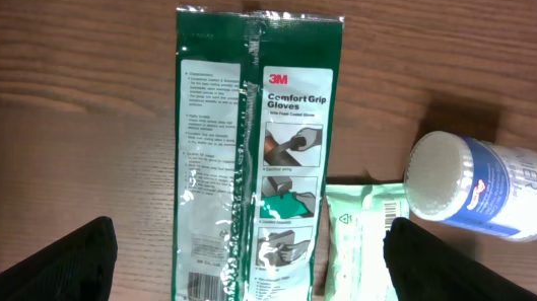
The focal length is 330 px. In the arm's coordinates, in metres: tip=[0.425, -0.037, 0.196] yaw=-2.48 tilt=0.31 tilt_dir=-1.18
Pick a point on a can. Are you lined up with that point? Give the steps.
Can: at (485, 187)
Where the gripper would land: (230, 124)
Gap right in the image ≈ 0.187 m
Gap up in the image ≈ -0.038 m
Image right, in the arm's axes = (cos(yaw), sin(yaw)) = (cos(-2.48), sin(-2.48)) = (-0.789, -0.614)
Image up, in the arm's axes = (-sin(yaw), cos(yaw)) = (0.614, -0.789)
Move = gap right × image right + gap up × image up = 0.187 × (-0.789, -0.614) + (-0.038) × (0.614, -0.789) = (-0.171, -0.085) m
New position = tip + move = (0.425, -0.037) + (-0.171, -0.085) = (0.254, -0.122) m
Length of the move = √((-0.171)² + (-0.085)²) = 0.191 m
Lined up (within 0.02 m)? 0.191 ≥ 0.02, so no
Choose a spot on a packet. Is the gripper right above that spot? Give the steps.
Packet: at (258, 58)
Where the gripper would land: (230, 124)
Gap right in the image ≈ 0.023 m
Gap up in the image ≈ 0.056 m
Image right, in the arm's axes = (cos(yaw), sin(yaw)) = (cos(-2.48), sin(-2.48)) = (-0.789, -0.614)
Image up, in the arm's axes = (-sin(yaw), cos(yaw)) = (0.614, -0.789)
Move = gap right × image right + gap up × image up = 0.023 × (-0.789, -0.614) + 0.056 × (0.614, -0.789) = (0.016, -0.058) m
New position = tip + move = (0.425, -0.037) + (0.016, -0.058) = (0.441, -0.095) m
Length of the move = √(0.016² + (-0.058)²) = 0.060 m
Lined up (within 0.02 m)? 0.060 ≥ 0.02, so no
